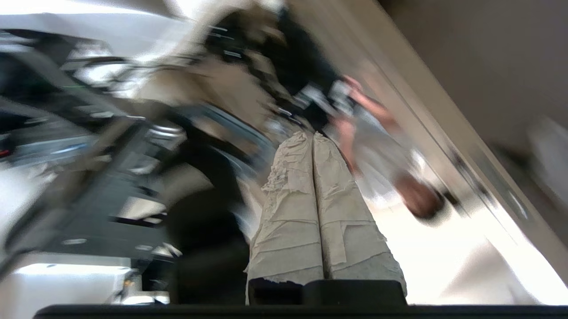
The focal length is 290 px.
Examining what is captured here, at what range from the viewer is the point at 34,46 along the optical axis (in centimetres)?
55.6

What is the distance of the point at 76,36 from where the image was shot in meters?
0.59

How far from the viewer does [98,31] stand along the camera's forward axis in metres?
0.62

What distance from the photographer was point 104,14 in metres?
0.60

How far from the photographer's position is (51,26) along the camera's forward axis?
1.812 ft
